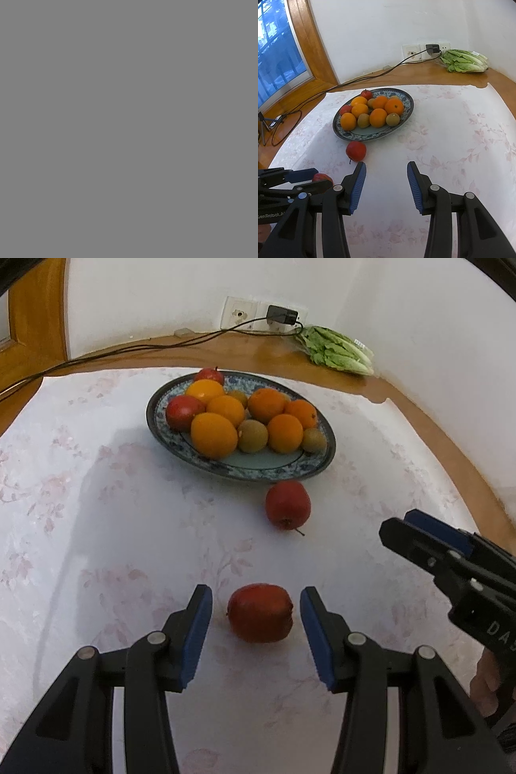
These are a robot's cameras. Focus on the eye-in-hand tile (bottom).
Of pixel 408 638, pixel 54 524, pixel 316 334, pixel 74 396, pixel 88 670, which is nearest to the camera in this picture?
pixel 88 670

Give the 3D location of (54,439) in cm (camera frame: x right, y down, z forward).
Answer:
(-18.8, -7.5, 15.9)

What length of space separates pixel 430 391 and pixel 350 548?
0.64 meters

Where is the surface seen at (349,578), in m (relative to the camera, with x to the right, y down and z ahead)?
(0.066, 0.044, 0.162)

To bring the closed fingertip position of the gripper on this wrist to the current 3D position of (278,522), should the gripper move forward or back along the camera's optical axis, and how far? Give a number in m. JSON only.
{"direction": "forward", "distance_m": 0.029}

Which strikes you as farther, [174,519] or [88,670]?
[174,519]

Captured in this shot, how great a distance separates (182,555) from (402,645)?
0.566ft

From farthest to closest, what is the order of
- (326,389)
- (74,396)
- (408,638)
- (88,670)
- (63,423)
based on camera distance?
1. (326,389)
2. (74,396)
3. (63,423)
4. (408,638)
5. (88,670)

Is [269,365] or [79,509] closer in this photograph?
[79,509]

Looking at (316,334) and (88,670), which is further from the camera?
(316,334)

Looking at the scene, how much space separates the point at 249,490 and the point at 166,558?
0.257ft

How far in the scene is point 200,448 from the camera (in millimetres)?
166

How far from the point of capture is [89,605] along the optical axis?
0.346ft

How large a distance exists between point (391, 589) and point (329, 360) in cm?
48.1

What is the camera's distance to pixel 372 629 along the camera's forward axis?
0.14m

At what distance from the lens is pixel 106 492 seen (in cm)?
14.7

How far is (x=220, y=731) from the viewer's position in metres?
0.09

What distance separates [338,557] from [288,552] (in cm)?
3.9

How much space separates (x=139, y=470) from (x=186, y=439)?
46 mm

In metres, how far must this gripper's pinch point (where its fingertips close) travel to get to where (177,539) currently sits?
0.06

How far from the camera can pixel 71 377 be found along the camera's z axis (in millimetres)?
224

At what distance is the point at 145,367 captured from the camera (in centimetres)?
27.9

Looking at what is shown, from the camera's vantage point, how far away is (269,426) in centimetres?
19.2

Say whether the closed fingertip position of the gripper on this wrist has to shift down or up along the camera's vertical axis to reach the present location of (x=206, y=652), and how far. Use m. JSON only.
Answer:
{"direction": "down", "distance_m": 0.030}

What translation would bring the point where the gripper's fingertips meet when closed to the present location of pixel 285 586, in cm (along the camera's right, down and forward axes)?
(2.0, 0.2, 1.8)

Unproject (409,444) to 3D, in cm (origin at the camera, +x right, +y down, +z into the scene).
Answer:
(23.6, -11.5, 31.3)

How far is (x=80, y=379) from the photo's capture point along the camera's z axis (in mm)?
225
